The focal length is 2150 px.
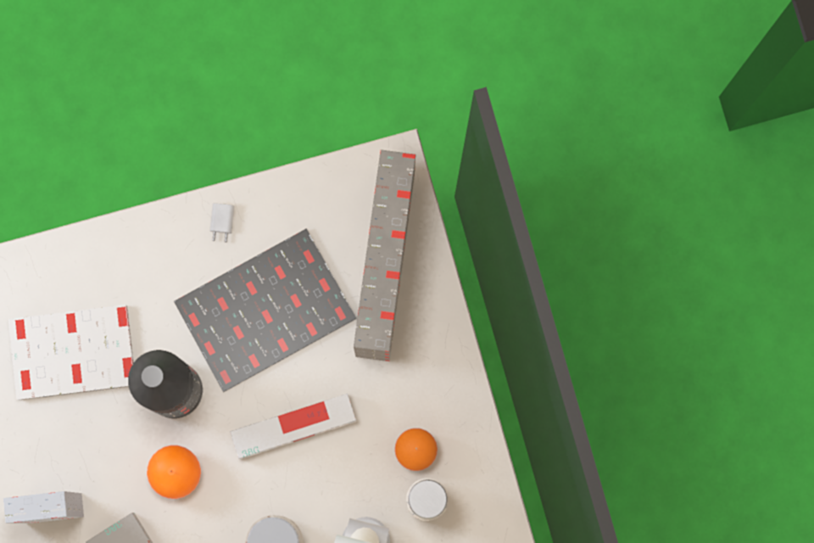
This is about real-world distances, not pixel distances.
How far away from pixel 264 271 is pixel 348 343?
0.17m

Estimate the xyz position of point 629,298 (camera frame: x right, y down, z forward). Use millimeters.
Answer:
(443, 53, 4288)

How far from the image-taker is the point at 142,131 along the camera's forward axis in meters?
4.32

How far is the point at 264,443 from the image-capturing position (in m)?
3.29

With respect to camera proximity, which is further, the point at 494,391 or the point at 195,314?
the point at 494,391

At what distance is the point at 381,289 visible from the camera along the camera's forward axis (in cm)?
316.4

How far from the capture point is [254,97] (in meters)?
4.33

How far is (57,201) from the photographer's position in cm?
430.3

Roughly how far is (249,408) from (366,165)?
1.385 ft

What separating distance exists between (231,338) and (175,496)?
261 mm

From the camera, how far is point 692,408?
426.3cm

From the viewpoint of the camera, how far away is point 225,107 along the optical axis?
4328 mm

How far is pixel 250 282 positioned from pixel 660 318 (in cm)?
120.1

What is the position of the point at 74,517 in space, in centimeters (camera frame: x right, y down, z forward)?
(-50.9, 37.7, 329.4)

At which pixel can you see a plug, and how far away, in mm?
(221, 220), 3349 mm

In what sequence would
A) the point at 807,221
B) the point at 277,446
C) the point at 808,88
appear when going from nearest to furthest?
the point at 277,446, the point at 808,88, the point at 807,221

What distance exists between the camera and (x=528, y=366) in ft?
11.97

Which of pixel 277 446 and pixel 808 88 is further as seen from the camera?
pixel 808 88
